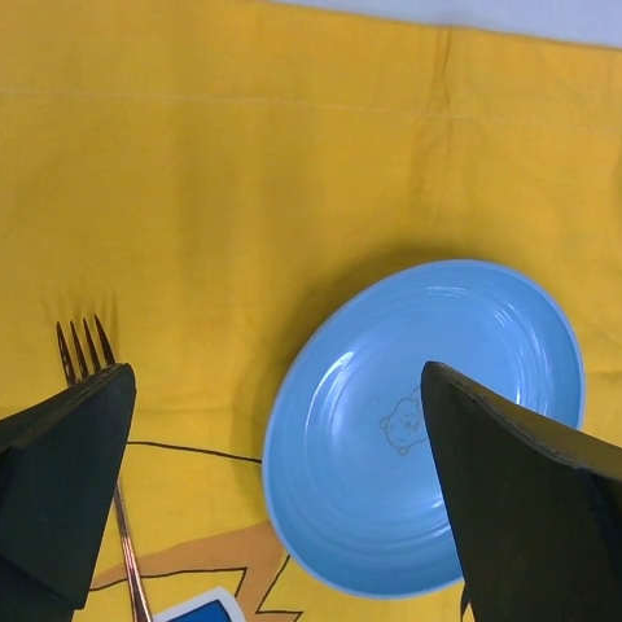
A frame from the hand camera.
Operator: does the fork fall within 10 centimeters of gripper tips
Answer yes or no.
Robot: No.
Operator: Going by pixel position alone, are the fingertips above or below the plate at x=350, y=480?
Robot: Above.
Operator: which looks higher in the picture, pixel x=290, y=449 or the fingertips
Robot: The fingertips.
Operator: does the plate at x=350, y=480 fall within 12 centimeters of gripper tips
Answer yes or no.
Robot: No.
